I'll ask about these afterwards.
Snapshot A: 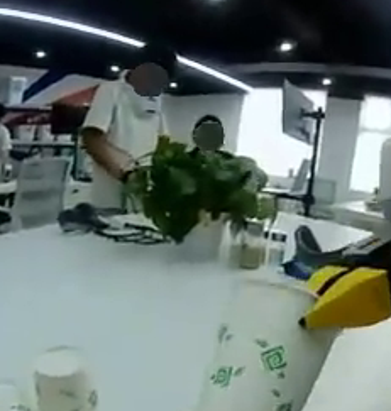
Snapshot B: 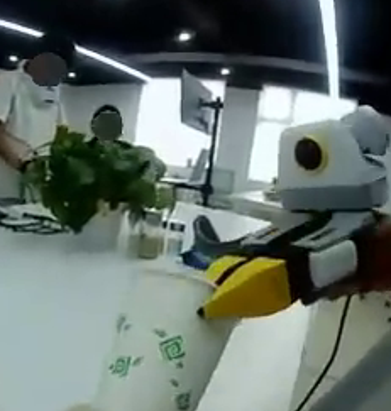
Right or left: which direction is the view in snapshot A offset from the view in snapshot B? left
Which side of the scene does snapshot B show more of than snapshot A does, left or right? right
